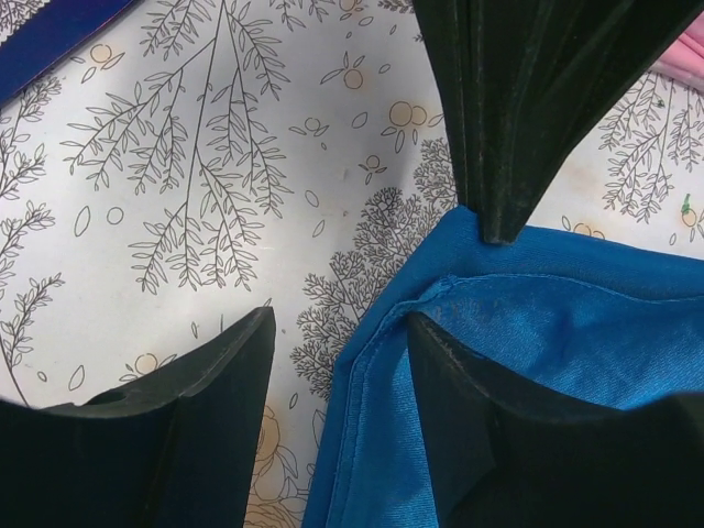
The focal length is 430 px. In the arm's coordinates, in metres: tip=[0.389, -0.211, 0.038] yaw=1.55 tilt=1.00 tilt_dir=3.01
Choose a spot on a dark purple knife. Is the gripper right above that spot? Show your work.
Dark purple knife: at (64, 22)
Spot straight below the gripper: (331, 319)
Error right in the image ≈ -0.102 m
Error up in the image ≈ 0.108 m
Image right, in the arm's axes = (cos(yaw), sin(yaw)) = (cos(1.55), sin(1.55)) = (0.021, 1.000)
Image up, in the arm's axes = (-sin(yaw), cos(yaw)) = (-1.000, 0.021)
Move = error right × image right + error up × image up = -0.102 × (0.021, 1.000) + 0.108 × (-1.000, 0.021) = (-0.110, -0.100) m
New position = tip + move = (0.389, -0.211) + (-0.110, -0.100) = (0.279, -0.311) m
Length of the move = √((-0.110)² + (-0.100)²) = 0.149 m
Lined up (within 0.02 m)? 0.149 ≥ 0.02, so no
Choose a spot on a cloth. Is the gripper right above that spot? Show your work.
Cloth: at (597, 319)
Spot straight below the gripper: (331, 319)
Error right in the image ≈ 0.119 m
Error up in the image ≈ 0.000 m
Image right, in the arm's axes = (cos(yaw), sin(yaw)) = (cos(1.55), sin(1.55)) = (0.021, 1.000)
Image up, in the arm's axes = (-sin(yaw), cos(yaw)) = (-1.000, 0.021)
Move = error right × image right + error up × image up = 0.119 × (0.021, 1.000) + 0.000 × (-1.000, 0.021) = (0.002, 0.119) m
New position = tip + move = (0.389, -0.211) + (0.002, 0.119) = (0.391, -0.092) m
Length of the move = √(0.002² + 0.119²) = 0.119 m
Lined up (within 0.02 m)? 0.119 ≥ 0.02, so no
